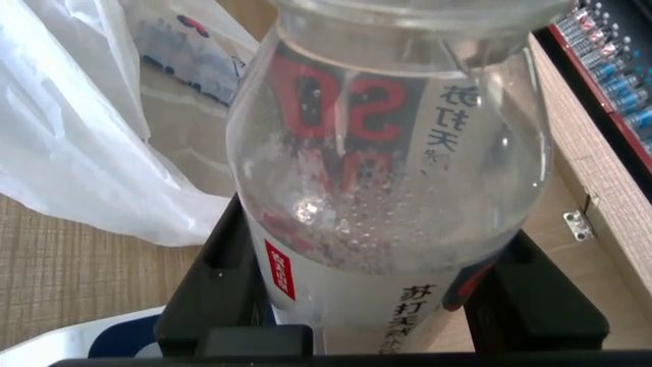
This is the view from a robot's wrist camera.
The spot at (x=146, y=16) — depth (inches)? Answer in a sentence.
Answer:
It's roughly 9.5 inches from the lens.
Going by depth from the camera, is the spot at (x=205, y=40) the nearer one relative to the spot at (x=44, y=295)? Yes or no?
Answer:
no
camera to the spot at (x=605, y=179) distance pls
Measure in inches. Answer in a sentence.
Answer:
It's roughly 8.8 inches from the lens.
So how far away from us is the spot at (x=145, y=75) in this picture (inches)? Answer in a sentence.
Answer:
The camera is 10.0 inches from the spot at (x=145, y=75).
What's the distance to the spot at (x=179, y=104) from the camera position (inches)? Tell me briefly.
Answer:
10.5 inches.
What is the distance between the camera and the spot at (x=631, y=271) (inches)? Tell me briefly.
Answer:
Approximately 8.5 inches.
